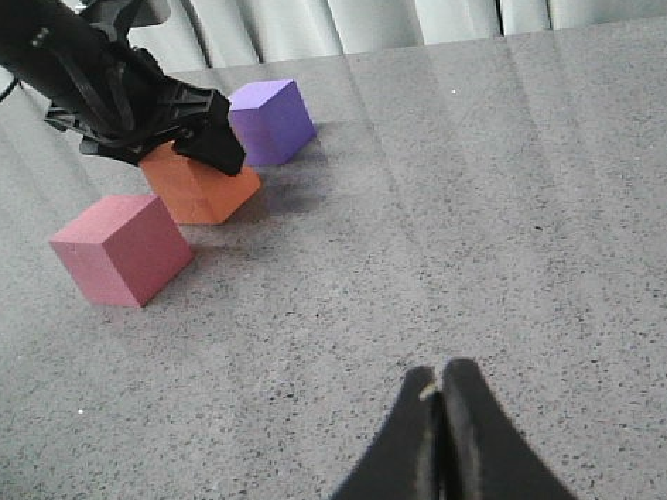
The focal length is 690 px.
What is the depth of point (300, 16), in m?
0.88
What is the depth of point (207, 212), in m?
0.57
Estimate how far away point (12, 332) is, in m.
0.52
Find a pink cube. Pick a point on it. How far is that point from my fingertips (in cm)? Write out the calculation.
Where the fingertips would meet: pixel (452, 417), depth ≈ 11.7 cm
Pink cube: pixel (123, 249), depth ≈ 47.9 cm
Forward = object depth - fingertip depth = 47.9 - 11.7 = 36.2 cm
Right of the fingertips ≈ -21.6 cm
Down from the fingertips ≈ -1.6 cm
Total distance = √(forward² + right² + down²) = √(36.2² + (-21.6)² + (-1.6)²) = 42.2 cm
